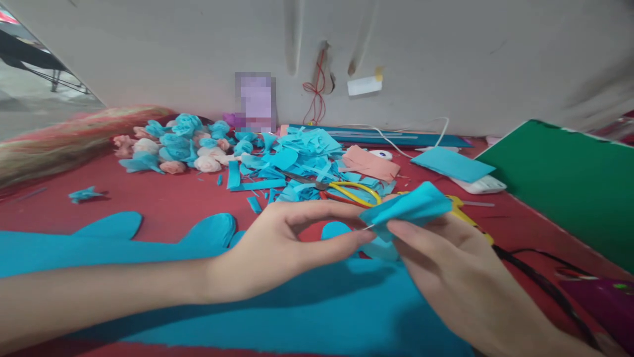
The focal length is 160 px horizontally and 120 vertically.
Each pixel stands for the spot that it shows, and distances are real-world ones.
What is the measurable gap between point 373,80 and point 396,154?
0.232 meters

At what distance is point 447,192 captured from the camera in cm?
30.9

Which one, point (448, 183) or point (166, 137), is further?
point (448, 183)

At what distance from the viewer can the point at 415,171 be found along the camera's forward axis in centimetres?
34.9

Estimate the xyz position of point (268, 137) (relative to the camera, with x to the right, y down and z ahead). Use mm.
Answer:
(-94, -122, 354)

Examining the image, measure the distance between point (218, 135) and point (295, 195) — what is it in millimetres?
227

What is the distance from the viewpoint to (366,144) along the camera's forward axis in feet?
1.365

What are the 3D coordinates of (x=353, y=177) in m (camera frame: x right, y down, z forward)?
(0.087, -0.001, 0.310)

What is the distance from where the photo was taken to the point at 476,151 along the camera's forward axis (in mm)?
459

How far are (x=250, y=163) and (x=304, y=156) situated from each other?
108 mm

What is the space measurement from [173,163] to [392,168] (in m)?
0.417

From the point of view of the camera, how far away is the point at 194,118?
300 mm

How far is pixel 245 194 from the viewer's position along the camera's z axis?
25.8 centimetres

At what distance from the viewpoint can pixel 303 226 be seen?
146 millimetres

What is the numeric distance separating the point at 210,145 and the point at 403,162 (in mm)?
417

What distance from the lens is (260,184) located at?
0.889ft

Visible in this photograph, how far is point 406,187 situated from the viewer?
1.010 ft

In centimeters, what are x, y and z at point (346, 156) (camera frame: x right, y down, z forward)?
(8.0, -6.1, 34.2)

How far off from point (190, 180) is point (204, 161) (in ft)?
0.166
